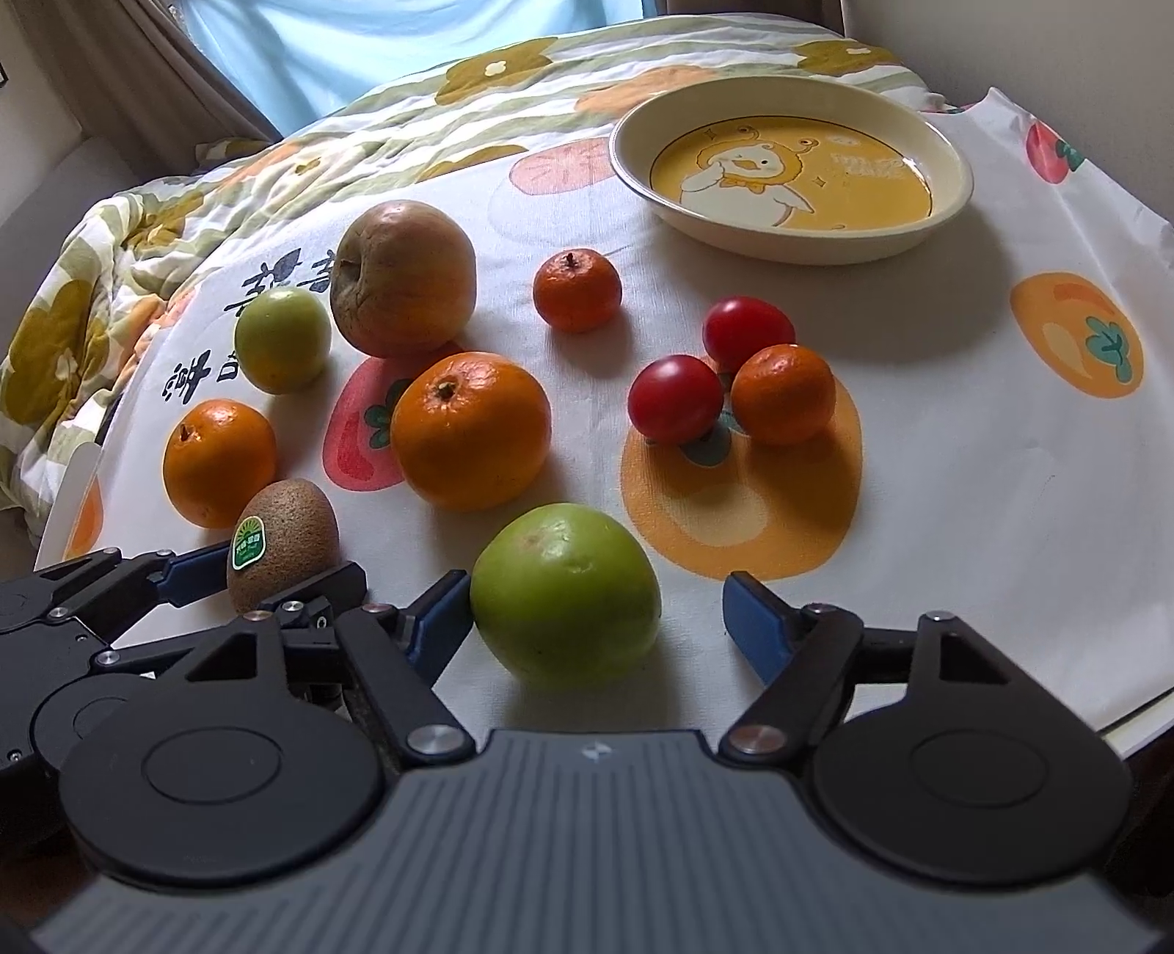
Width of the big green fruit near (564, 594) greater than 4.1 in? no
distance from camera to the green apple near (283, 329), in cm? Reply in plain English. The camera sees the green apple near (283, 329) at a depth of 23.4 cm.
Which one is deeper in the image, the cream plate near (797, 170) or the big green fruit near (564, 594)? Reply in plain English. Of the two, the big green fruit near (564, 594) and the cream plate near (797, 170), the farther is the cream plate.
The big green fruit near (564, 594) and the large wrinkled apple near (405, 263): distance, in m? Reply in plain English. Straight-line distance, the big green fruit near (564, 594) to the large wrinkled apple near (405, 263): 0.155 m.
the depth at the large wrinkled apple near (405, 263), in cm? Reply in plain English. In this image, the depth of the large wrinkled apple near (405, 263) is roughly 20.4 cm.
